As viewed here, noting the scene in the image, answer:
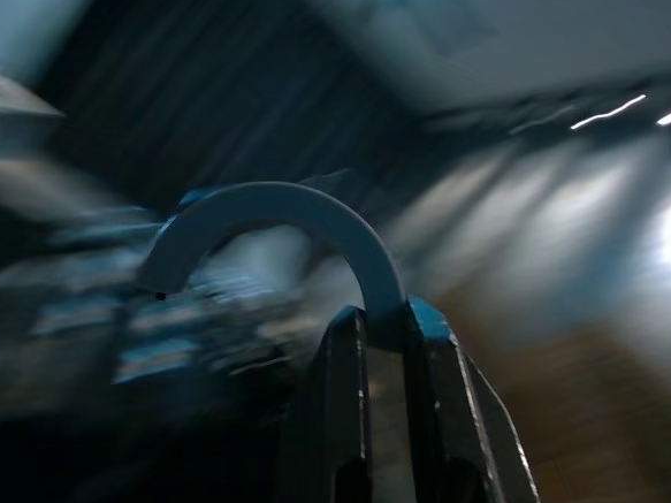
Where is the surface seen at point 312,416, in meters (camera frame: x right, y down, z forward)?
(-0.004, 0.026, 0.073)

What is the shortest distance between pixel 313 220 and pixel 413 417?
0.046 m

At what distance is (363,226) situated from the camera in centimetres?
10.4

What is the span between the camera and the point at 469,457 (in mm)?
66

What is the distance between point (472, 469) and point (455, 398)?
0.012m

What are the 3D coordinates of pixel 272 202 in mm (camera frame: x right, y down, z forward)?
(-14, -11, 102)

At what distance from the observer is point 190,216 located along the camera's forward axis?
0.100 meters

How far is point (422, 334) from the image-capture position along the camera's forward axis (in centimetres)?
8.7

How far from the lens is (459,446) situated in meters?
0.067

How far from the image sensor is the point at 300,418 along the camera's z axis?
0.075 meters

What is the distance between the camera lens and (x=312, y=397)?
0.251 ft

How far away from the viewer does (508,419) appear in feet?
0.243

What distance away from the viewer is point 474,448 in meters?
0.067

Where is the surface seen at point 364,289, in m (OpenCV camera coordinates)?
(0.006, 0.008, 0.103)

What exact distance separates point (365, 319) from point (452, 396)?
0.029m
